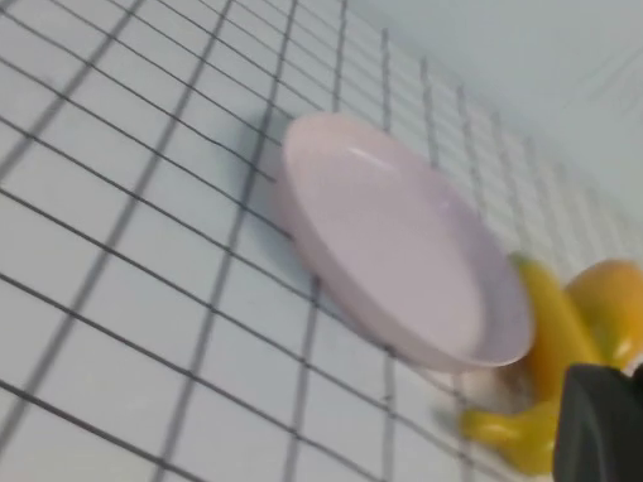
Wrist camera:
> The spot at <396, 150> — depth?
510 millimeters
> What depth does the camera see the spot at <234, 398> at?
289 millimeters
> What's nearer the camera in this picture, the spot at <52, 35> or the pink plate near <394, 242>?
the spot at <52, 35>
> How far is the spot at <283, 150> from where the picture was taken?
401 millimeters
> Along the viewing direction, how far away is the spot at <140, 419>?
256 millimeters
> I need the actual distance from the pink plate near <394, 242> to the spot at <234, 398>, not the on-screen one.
191 millimeters
